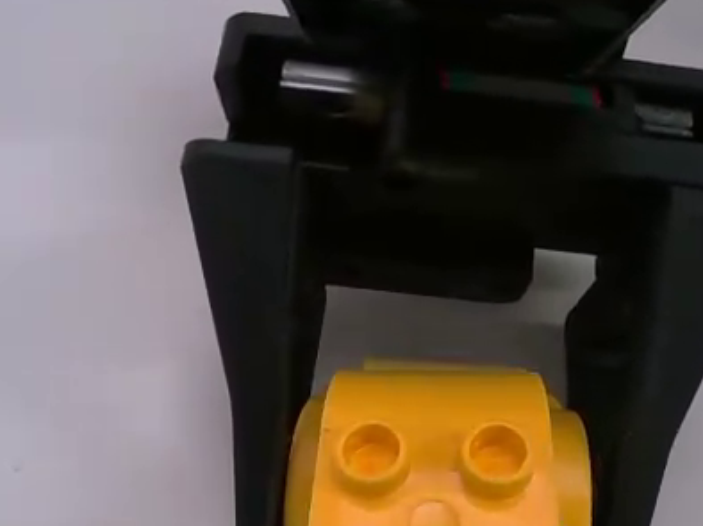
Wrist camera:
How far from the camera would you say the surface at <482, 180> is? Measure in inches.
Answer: about 4.7 inches
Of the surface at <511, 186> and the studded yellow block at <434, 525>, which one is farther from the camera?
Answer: the surface at <511, 186>
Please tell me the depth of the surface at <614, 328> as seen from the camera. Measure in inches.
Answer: about 5.6 inches
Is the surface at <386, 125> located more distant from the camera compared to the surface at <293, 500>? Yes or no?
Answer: yes
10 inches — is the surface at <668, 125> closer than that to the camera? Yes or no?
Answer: yes
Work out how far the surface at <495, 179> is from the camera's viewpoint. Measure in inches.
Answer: about 4.7 inches
